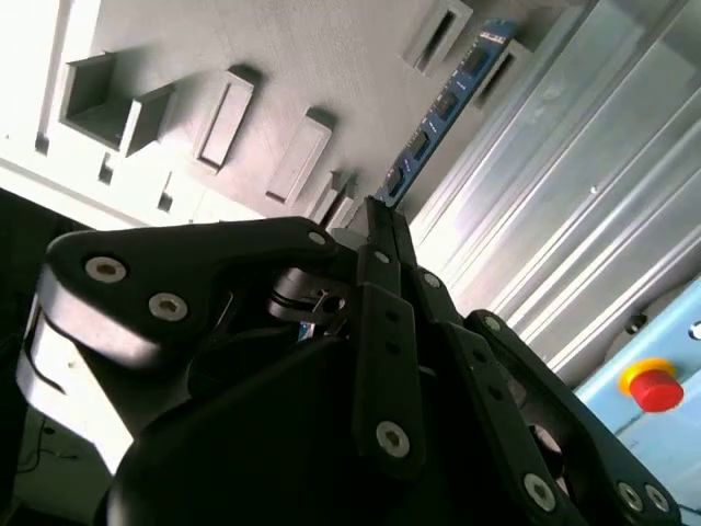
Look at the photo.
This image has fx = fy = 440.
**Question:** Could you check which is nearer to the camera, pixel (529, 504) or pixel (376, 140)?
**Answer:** Pixel (529, 504).

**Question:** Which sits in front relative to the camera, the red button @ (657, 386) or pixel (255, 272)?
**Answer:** Pixel (255, 272).

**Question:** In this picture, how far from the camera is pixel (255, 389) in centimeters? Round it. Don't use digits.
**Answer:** Seven centimetres.

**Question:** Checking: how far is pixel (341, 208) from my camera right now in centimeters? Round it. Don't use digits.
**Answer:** Twenty-five centimetres.

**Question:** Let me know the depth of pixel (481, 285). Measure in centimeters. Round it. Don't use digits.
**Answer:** Thirty-one centimetres.

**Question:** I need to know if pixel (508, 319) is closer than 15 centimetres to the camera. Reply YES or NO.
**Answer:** NO.

